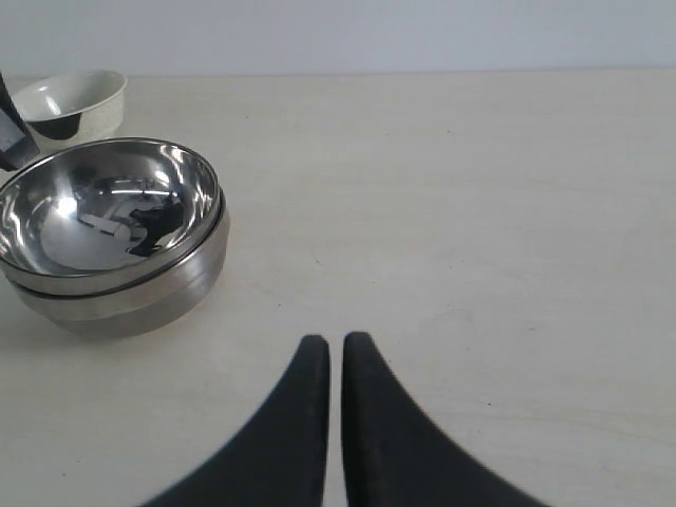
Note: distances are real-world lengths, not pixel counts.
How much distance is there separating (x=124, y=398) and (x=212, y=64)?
1.600 feet

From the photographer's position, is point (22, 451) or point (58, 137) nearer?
point (22, 451)

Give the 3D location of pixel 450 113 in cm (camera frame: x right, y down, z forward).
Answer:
(12.2, -12.7, 55.8)

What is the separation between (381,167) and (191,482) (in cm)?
43.6

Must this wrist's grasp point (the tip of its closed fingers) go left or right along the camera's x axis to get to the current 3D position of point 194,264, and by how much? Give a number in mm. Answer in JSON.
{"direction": "left", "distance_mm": 87}

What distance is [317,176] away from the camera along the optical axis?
19.03 inches

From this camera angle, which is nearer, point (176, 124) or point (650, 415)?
point (650, 415)

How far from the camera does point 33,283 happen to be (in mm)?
305

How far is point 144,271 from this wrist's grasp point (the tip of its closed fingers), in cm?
21.0

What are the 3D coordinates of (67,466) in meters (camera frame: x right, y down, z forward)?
(-0.144, 0.125, 0.282)

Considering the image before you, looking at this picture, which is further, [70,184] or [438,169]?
[438,169]

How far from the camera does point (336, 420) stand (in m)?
0.106

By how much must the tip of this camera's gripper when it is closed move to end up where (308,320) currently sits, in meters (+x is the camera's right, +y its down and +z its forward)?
(-0.018, 0.027, 0.226)

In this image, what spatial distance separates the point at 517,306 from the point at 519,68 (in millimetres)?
385

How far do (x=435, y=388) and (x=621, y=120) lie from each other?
36.6 centimetres

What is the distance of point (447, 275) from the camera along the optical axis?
1.206 ft

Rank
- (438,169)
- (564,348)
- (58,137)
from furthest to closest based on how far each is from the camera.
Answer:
(58,137)
(438,169)
(564,348)

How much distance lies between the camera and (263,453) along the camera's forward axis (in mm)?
71

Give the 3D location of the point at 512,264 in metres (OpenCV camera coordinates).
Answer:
(0.125, 0.023, 0.370)

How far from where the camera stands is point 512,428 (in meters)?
0.275

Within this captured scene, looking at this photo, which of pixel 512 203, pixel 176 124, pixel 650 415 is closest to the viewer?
pixel 650 415

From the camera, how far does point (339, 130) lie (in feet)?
1.807

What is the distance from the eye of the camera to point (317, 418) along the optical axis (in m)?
0.081

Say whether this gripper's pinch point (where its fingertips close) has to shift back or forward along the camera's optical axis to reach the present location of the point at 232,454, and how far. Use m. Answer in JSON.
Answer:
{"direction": "back", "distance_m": 0.050}

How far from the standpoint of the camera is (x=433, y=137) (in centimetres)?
52.1

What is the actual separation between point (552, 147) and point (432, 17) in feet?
0.730

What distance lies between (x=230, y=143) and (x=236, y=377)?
30.0 centimetres
